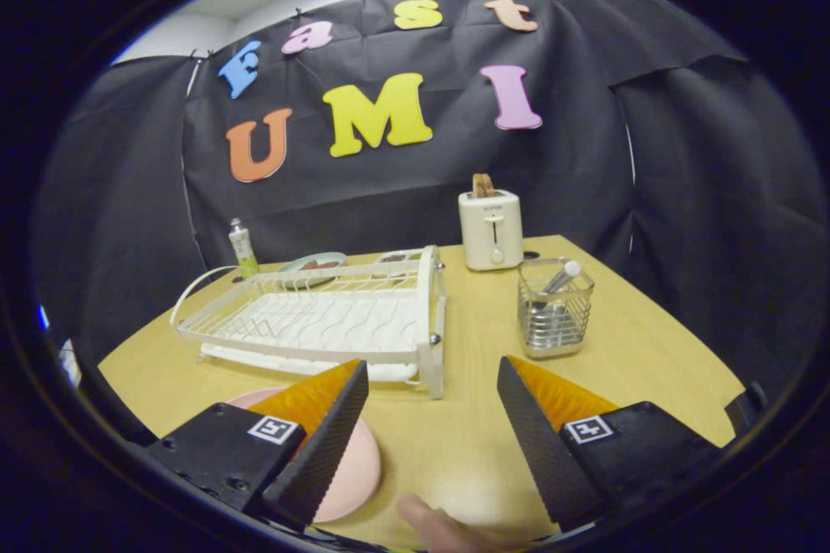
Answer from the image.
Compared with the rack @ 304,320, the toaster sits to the right in the photo.
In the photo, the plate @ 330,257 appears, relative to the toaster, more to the left.
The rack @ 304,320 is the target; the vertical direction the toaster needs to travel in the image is down.
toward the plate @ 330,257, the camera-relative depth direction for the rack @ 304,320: farther
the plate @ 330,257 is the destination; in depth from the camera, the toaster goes farther
